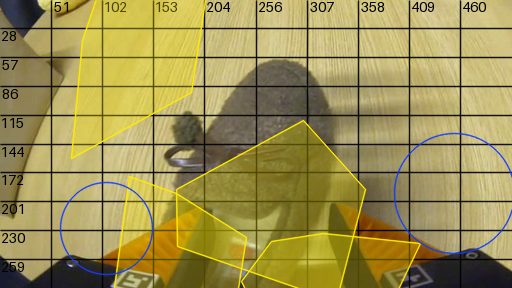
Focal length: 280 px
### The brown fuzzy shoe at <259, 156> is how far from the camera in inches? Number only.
6.1

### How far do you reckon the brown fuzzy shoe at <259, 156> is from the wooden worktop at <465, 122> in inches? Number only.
7.2

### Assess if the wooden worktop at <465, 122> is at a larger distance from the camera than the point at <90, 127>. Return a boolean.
false

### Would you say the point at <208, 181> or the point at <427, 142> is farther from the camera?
point at <427, 142>

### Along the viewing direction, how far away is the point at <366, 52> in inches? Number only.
9.5

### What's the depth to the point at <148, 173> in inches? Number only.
9.7

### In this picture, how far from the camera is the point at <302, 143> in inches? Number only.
6.1

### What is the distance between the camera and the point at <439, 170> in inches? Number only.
7.2

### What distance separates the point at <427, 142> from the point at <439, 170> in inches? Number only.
1.1

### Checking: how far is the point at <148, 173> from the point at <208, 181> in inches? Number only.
4.6

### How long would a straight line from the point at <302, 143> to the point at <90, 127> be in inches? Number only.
10.3

